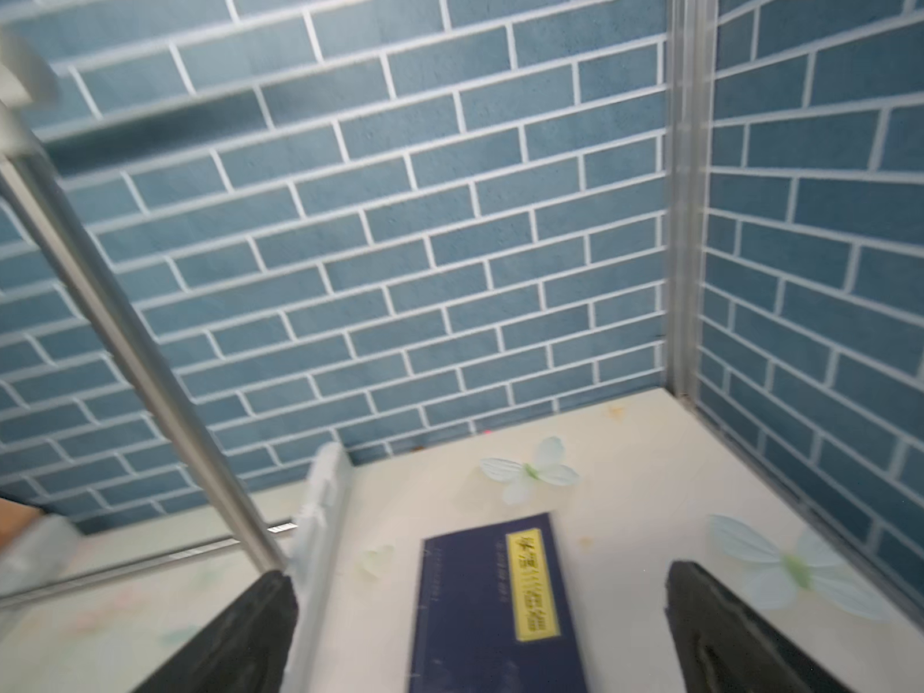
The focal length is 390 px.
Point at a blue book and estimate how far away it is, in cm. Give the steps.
Pixel: (493, 619)
Opposite edges: (418, 603), (567, 603)
Span in pixels = 567 - 418 = 149 px
Actual span ≈ 13.0 cm
Depth = focal length × actual span / span in pixels = 390 × 13.0 / 149 = 34.0 cm
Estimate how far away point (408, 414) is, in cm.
55.7
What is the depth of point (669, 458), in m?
0.44
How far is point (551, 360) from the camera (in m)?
0.54
